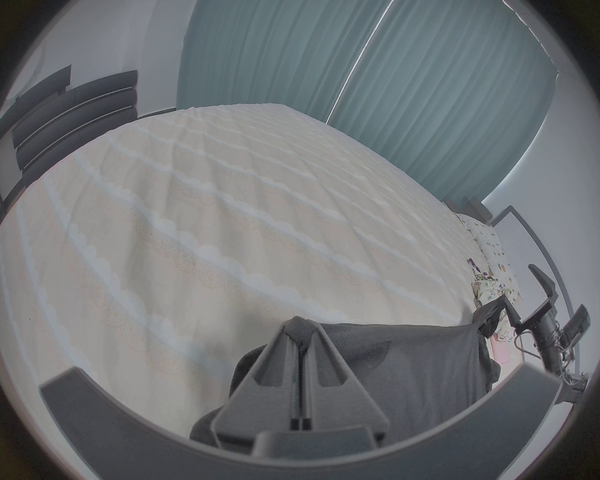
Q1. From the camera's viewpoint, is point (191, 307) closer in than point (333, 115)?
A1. Yes.

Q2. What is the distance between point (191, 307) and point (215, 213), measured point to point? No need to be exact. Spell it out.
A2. Ten centimetres.

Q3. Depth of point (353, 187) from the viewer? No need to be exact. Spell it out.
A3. Thirty-six centimetres.

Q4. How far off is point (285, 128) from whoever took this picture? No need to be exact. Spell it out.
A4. Forty-nine centimetres.

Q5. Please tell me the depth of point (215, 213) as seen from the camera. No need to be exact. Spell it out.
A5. Seventeen centimetres.

